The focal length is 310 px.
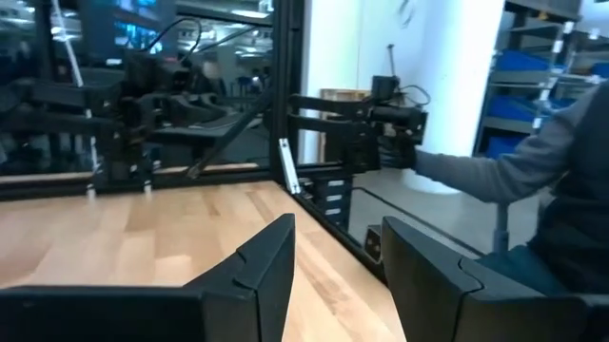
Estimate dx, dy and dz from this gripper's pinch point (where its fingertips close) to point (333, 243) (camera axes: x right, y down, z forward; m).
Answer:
(0.032, 0.094, 0.383)

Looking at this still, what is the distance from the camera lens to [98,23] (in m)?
1.111

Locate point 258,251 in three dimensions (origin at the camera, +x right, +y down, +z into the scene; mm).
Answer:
(-12, 19, 76)

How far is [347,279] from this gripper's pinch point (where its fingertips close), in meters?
0.321

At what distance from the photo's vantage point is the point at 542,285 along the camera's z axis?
574mm

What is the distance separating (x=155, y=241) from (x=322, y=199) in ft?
1.525

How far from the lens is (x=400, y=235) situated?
0.088m

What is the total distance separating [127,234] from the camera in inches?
19.82

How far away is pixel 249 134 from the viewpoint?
84.5 centimetres

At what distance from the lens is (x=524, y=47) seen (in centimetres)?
341.7

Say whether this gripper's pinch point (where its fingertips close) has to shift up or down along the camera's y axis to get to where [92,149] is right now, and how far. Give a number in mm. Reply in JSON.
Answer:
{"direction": "up", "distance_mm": 70}

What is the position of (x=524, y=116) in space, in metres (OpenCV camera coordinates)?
(2.352, -0.615, 3.296)

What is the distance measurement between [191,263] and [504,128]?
387.8 cm

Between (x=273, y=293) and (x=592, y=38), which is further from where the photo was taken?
(x=592, y=38)

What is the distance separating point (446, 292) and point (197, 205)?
0.615 meters

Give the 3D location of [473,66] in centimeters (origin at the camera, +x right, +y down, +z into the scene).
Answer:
(127.2, -82.1, 233.9)

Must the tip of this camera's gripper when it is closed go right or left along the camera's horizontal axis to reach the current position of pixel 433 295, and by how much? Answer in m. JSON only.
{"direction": "right", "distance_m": 0.019}

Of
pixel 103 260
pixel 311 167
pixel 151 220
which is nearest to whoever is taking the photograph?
pixel 103 260

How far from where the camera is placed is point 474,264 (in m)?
0.070

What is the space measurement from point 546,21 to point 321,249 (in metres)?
4.173

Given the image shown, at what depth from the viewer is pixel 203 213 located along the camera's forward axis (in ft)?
1.932

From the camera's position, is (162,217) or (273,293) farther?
(162,217)

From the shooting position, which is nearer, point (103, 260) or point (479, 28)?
point (103, 260)

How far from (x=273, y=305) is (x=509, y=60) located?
13.767 feet

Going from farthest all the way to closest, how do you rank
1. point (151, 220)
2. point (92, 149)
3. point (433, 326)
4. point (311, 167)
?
point (311, 167), point (92, 149), point (151, 220), point (433, 326)

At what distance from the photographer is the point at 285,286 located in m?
0.086

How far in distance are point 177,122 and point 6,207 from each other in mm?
364
